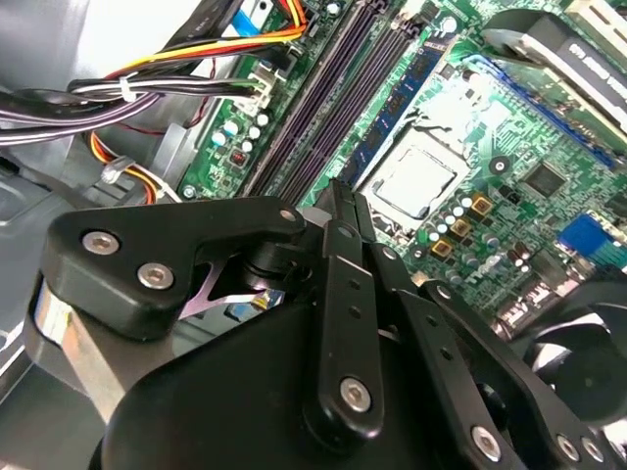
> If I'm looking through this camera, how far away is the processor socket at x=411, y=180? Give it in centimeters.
Maybe 23.2 centimeters.
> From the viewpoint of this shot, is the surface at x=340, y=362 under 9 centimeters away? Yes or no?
Yes.
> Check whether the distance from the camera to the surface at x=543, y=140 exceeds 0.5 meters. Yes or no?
No.
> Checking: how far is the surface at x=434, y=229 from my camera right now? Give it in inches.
The camera is 9.9 inches from the surface at x=434, y=229.
